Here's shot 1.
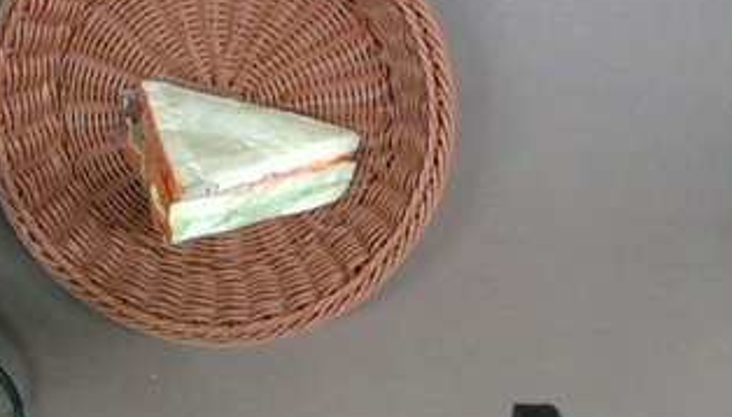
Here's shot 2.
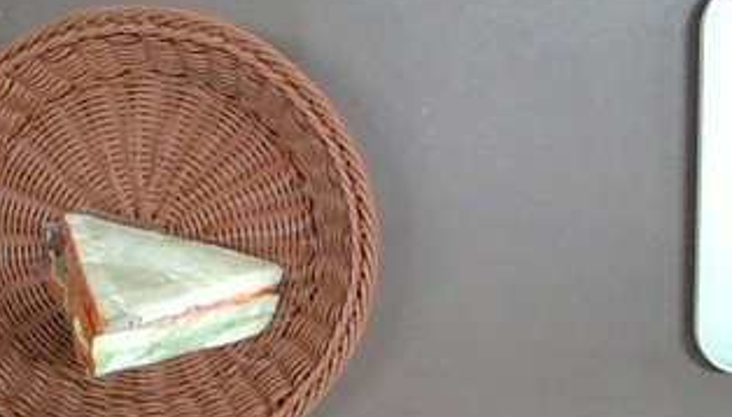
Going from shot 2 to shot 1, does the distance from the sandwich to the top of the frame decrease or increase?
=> decrease
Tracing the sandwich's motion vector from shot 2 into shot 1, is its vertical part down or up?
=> up
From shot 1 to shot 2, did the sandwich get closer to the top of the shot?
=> no
